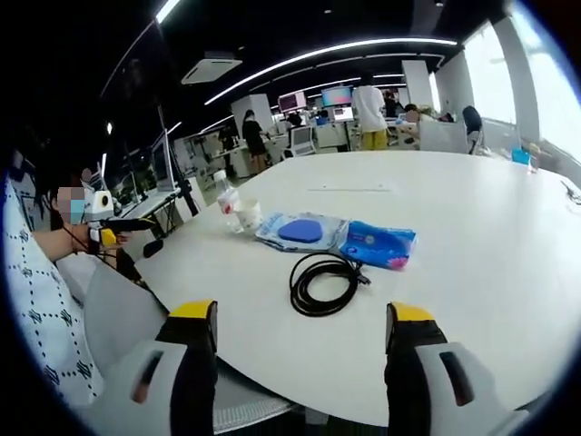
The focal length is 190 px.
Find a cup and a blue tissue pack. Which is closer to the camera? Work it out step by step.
Cup: at (249, 213), depth ~ 45.3 cm
Blue tissue pack: at (368, 244), depth ~ 34.5 cm
Comparison: 34.5 < 45.3
Closer: blue tissue pack
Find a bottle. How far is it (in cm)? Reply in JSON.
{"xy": [229, 197], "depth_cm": 47.7}
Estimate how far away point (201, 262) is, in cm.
43.8
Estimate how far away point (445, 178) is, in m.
0.538
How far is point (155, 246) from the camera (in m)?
0.558
